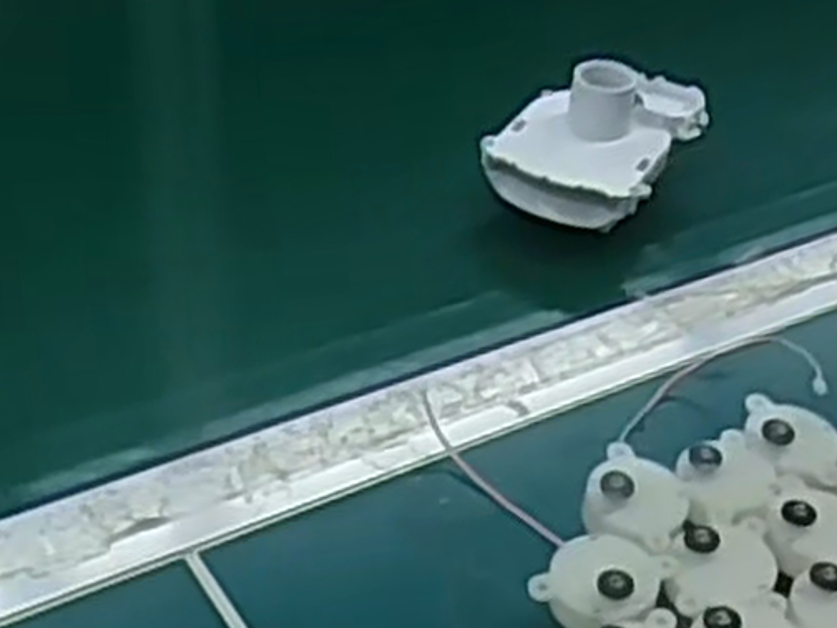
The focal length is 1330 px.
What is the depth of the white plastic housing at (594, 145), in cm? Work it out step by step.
Opposite edges: (519, 210), (682, 84)
Actual size ≈ 9.0 cm
Apparent size = √((682 - 519)² + (210 - 84)²) = 206 px
Depth = focal length × actual size / apparent size = 1330 × 9.0 / 206 = 58.1 cm
